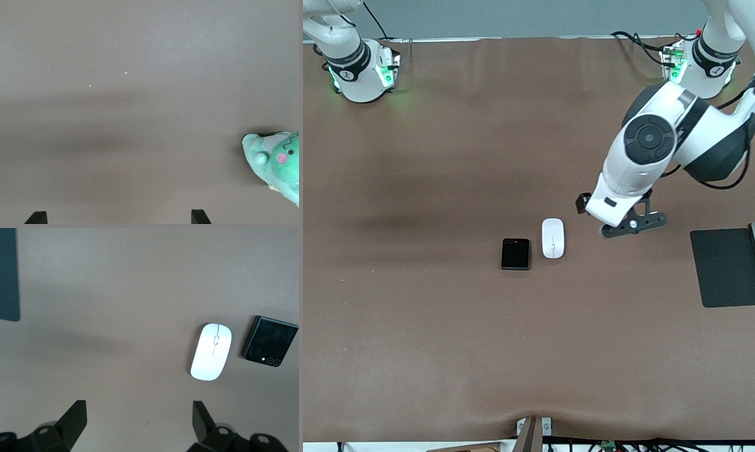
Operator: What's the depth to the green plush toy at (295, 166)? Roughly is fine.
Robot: approx. 39 cm
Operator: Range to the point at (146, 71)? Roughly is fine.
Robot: approx. 52 cm
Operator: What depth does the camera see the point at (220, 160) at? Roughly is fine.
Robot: approx. 55 cm
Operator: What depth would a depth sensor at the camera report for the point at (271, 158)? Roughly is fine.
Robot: approx. 43 cm
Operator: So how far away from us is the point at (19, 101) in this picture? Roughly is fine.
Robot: approx. 54 cm
